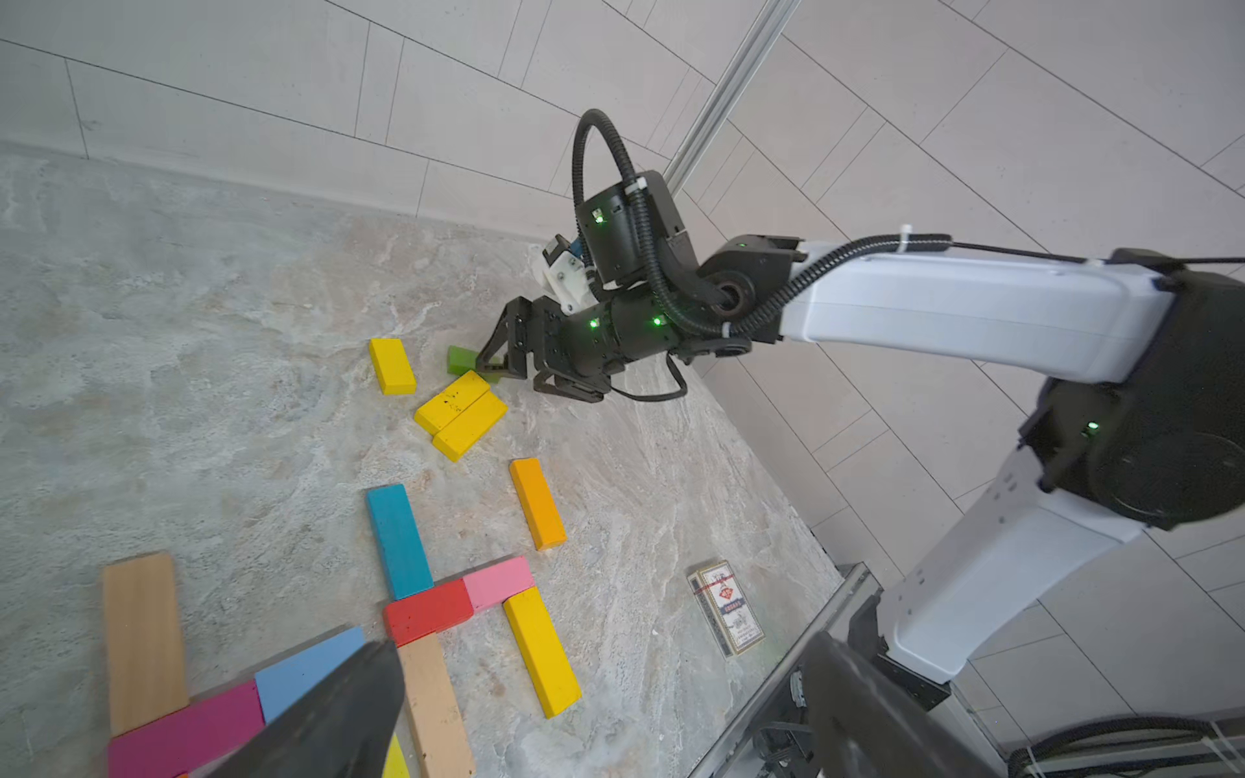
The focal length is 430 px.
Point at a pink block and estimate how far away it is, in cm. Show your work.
Pixel: (503, 579)
Edge pixels: (468, 594), (530, 572)
Apparent size = √((530 − 468)² + (594 − 572)²) = 66 px
True size ≈ 5.5 cm
Distance from the camera = focal length × true size / apparent size = 430 × 5.5 / 66 = 35.8 cm
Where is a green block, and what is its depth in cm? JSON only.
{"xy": [460, 360], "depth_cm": 49.9}
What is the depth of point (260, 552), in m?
0.307
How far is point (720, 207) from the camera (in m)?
0.827
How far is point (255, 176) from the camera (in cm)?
50.8
